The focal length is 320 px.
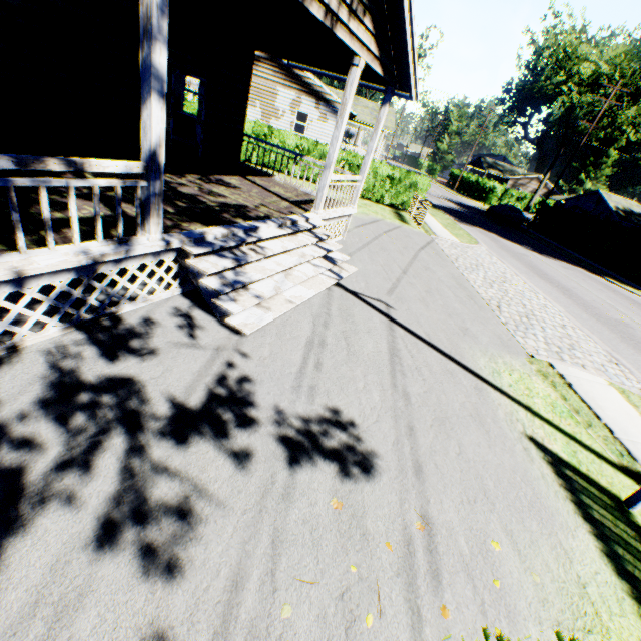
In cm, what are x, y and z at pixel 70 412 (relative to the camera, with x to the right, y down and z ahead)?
(-253, 93, 325)

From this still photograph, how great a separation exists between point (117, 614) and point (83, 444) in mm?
1469

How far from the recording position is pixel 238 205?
753cm

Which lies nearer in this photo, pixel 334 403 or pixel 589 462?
pixel 334 403

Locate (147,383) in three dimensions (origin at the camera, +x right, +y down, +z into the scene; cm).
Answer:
(-205, 74, 381)

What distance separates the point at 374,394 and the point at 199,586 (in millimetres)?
3065

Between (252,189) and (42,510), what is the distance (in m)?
8.61

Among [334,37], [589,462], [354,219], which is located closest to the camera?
[589,462]

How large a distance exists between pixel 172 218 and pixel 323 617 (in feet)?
19.1

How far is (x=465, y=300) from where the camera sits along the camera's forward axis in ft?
30.9

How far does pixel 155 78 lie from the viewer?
3.58 m

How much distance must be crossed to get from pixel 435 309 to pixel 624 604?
5883 mm

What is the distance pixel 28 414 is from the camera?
3.11m

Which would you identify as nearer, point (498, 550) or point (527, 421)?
point (498, 550)

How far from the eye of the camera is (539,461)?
4.56 metres

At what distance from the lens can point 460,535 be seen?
3.30 metres

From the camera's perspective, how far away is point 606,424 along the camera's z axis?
570 cm

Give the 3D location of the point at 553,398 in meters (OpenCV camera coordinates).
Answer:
(4.46, 1.49, 6.14)

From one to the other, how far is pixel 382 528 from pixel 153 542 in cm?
204

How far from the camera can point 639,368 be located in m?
8.70

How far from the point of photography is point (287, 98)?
2369 centimetres

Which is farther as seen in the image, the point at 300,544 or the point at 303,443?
the point at 303,443

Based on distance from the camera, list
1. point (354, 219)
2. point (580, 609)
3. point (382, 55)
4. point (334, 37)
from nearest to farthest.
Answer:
1. point (580, 609)
2. point (334, 37)
3. point (382, 55)
4. point (354, 219)
